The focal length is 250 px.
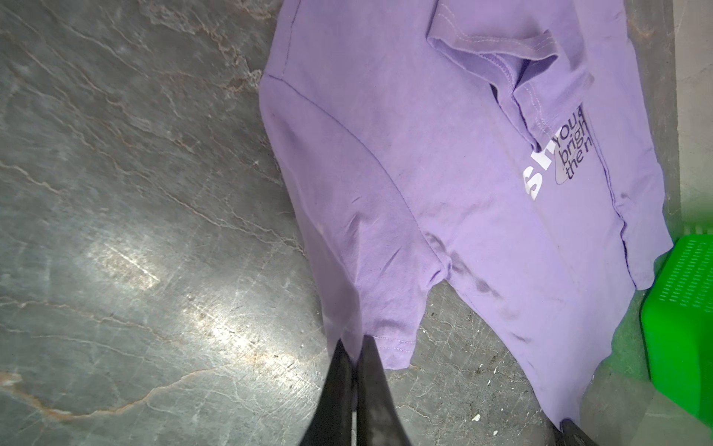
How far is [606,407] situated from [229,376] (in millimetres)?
655

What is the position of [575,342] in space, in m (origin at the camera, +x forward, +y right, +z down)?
(0.342, 0.301, 0.166)

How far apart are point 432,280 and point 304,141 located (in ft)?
0.454

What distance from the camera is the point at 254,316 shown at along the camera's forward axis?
148mm

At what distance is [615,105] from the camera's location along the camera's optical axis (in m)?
0.288

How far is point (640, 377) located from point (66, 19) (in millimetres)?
911

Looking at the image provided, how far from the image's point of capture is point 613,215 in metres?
0.331

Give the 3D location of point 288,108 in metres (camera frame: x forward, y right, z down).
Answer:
(0.139, -0.038, -0.054)

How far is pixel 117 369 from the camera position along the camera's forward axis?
0.122 m

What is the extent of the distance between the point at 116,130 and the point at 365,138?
4.84 inches

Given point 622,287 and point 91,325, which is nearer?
point 91,325

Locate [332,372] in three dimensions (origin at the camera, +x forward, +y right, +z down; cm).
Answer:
(7.1, -0.7, 4.3)

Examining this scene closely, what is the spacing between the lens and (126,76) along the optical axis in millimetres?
108

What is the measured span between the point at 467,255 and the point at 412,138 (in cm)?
10.8

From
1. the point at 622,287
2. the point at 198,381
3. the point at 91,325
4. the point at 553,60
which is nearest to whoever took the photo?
the point at 91,325

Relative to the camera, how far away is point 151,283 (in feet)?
0.405

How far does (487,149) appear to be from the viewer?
0.673 feet

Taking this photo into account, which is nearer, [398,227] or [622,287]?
[398,227]

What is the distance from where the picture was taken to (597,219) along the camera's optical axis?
313 millimetres

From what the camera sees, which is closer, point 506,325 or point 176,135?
point 176,135

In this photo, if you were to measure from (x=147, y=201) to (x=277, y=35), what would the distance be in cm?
10.1

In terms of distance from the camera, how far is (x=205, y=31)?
0.386ft

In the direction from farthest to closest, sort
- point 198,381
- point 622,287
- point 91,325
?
point 622,287 > point 198,381 > point 91,325
